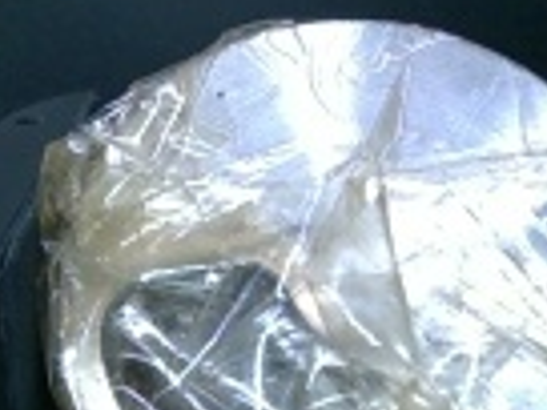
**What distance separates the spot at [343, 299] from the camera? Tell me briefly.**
It's roughly 7.3 cm from the lens.

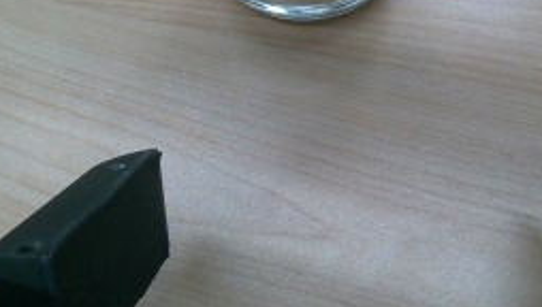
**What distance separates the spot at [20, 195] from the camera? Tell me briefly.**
It's roughly 12.2 cm from the lens.

